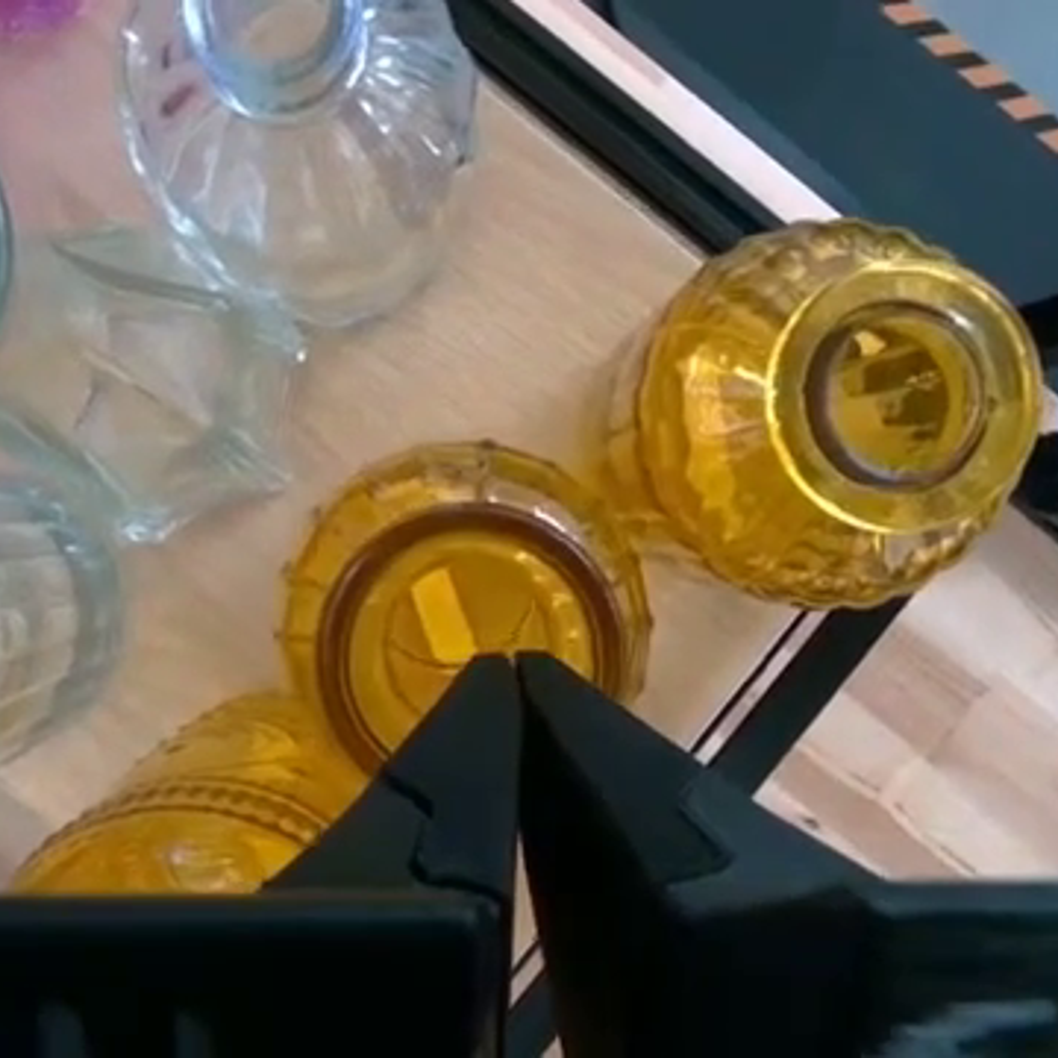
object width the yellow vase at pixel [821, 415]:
57 mm
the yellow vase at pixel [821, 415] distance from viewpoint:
127 mm
